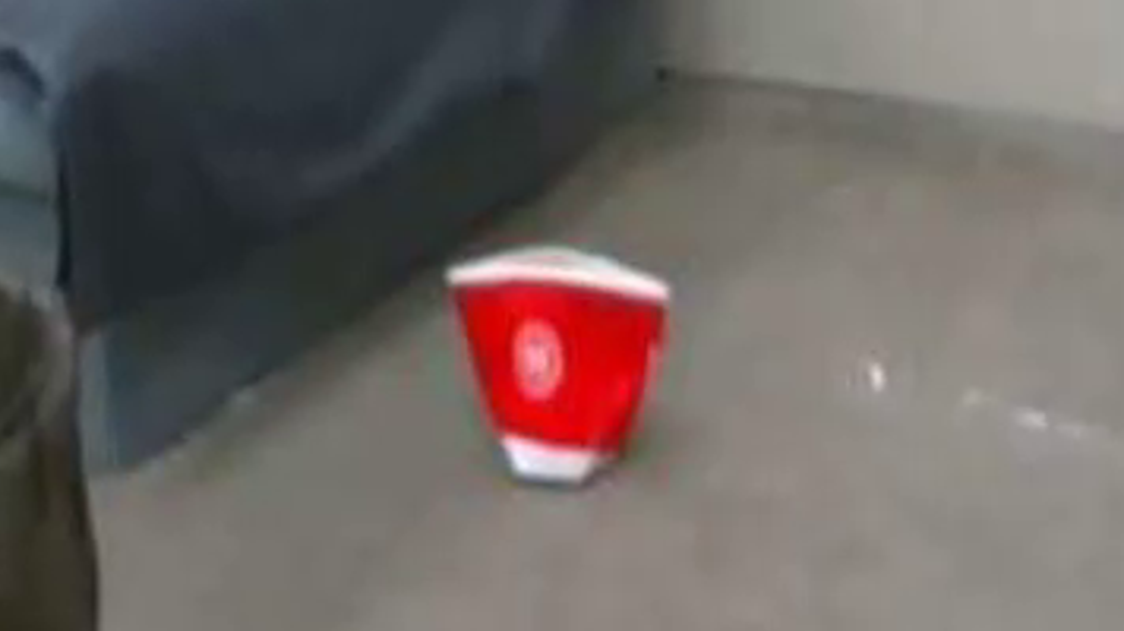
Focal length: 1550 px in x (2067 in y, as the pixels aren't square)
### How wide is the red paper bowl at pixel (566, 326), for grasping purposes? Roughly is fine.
Somewhere near 12 centimeters.

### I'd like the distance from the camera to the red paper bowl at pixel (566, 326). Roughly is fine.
Around 101 centimeters.

